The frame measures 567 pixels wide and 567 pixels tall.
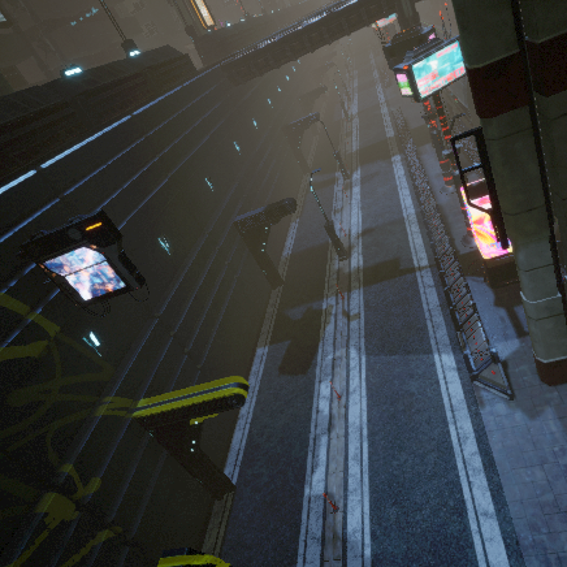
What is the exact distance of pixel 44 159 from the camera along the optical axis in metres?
13.5

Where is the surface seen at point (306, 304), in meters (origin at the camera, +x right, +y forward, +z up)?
(1.33, 22.51, -1.05)

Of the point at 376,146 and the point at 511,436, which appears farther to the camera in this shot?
the point at 376,146

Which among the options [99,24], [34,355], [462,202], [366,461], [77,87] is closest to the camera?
[34,355]

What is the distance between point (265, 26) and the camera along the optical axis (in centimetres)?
4485

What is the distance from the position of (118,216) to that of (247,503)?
10836mm

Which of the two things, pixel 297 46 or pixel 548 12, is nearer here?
pixel 548 12

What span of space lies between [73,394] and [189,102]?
16.7 meters

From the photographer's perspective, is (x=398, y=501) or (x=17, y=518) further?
(x=398, y=501)

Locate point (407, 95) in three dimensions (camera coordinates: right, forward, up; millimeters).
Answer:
(5075, 15869, 7674)

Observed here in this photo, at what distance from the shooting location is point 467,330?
15.5 m

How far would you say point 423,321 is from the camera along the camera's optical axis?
1748cm

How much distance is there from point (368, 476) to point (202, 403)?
5.80 m

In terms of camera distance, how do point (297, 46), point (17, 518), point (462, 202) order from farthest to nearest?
1. point (297, 46)
2. point (462, 202)
3. point (17, 518)

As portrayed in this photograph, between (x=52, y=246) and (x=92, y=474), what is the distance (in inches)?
234

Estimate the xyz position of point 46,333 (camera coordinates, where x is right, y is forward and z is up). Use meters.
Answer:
(-6.03, 11.60, -1.21)

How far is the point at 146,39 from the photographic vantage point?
47505 mm

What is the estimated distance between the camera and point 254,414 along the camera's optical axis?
18.2 meters

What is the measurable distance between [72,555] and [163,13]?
51069mm

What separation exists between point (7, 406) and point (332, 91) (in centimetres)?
6791

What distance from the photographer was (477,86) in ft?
26.2

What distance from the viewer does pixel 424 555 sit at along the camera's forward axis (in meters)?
11.2

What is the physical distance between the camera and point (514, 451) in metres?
11.9
